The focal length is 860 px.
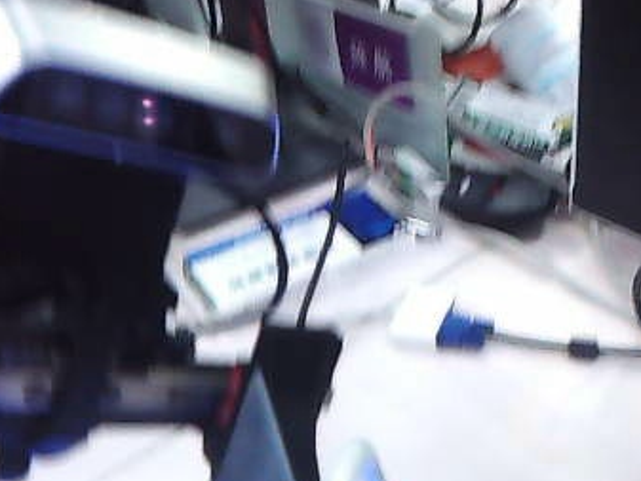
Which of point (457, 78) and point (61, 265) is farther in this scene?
point (457, 78)

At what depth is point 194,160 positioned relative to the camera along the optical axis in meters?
0.227

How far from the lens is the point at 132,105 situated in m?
0.215

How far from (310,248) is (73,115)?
562 mm

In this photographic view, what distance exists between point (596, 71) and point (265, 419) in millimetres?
265

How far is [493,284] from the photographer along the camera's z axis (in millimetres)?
725

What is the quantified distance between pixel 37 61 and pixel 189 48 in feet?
0.123

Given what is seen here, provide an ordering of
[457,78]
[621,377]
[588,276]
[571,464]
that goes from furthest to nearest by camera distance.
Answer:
[457,78] > [588,276] > [621,377] > [571,464]

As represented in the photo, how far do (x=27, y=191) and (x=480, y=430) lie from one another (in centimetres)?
42.2

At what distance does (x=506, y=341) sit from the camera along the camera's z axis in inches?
25.97

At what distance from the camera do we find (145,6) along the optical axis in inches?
46.33

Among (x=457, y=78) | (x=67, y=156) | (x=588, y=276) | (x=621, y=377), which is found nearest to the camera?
(x=67, y=156)

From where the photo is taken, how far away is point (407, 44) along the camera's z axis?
80.7 centimetres

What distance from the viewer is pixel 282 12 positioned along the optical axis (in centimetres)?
95.4

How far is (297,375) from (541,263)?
52.0 centimetres

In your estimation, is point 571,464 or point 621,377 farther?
point 621,377

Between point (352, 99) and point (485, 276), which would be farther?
point (352, 99)

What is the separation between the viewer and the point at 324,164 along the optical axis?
0.917 metres

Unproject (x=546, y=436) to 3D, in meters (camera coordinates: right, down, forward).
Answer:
(0.155, 0.135, 0.575)

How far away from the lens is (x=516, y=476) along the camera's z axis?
0.551 metres

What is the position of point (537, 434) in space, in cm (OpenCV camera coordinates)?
(14.9, 13.4, 57.8)

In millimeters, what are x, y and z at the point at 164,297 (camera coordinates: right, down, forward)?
(-47, 18, 273)
